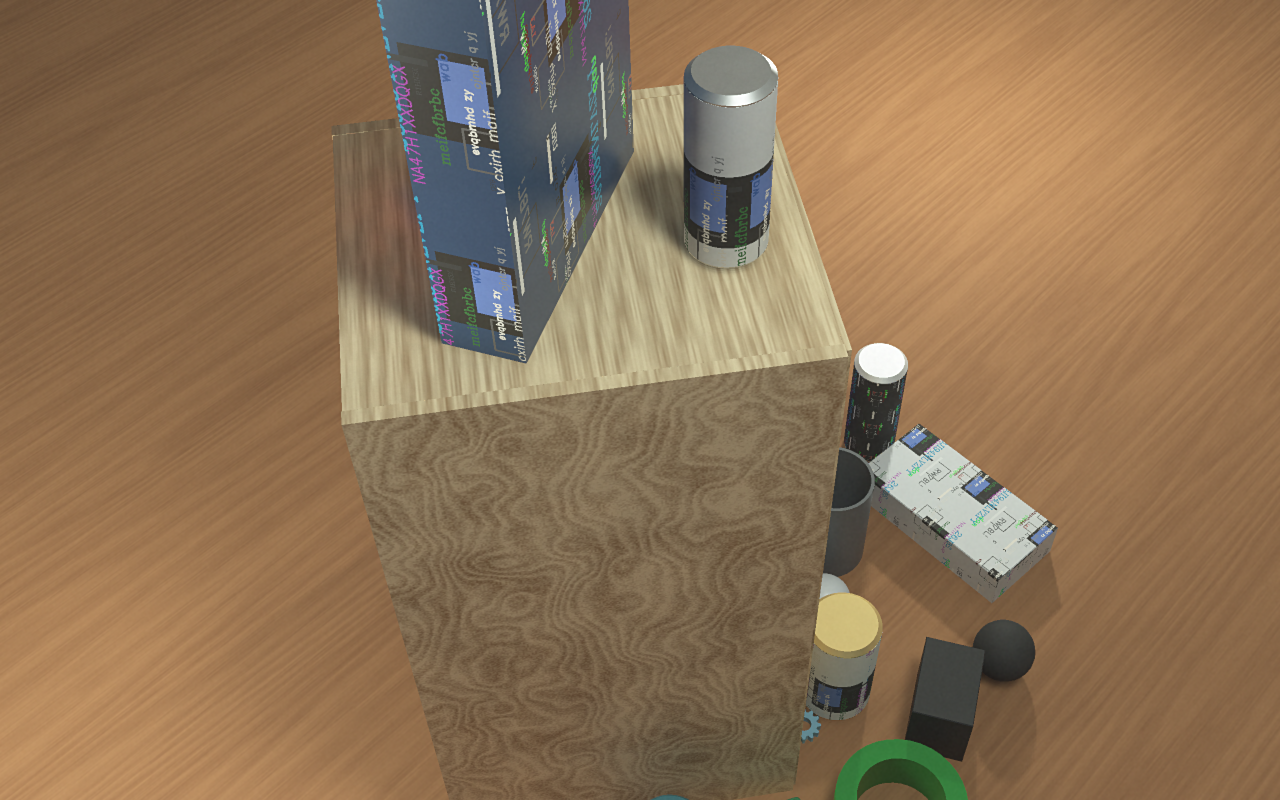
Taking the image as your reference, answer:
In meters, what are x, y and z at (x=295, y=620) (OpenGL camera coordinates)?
(-0.337, -0.216, -1.433)

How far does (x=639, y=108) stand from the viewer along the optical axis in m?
1.011

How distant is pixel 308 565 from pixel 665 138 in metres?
0.689

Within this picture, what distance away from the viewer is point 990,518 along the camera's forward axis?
4.723 feet

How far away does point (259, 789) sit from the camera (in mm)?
1320

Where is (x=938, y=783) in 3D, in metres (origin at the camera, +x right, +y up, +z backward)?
(0.257, -0.330, -1.263)

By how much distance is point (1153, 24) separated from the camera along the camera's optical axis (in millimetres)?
2010

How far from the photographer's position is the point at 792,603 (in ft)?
3.487

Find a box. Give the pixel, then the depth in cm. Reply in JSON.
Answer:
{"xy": [945, 697], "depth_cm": 128.7}

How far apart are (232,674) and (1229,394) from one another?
3.536ft

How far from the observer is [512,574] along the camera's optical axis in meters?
0.978

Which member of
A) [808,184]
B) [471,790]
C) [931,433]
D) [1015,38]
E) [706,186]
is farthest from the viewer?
[1015,38]

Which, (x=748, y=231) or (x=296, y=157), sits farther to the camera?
(x=296, y=157)

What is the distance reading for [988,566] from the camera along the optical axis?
1404 millimetres

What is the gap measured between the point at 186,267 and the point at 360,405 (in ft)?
3.267

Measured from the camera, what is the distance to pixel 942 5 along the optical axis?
2.049 meters

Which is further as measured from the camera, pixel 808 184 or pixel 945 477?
pixel 808 184

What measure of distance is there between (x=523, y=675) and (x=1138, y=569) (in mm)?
685
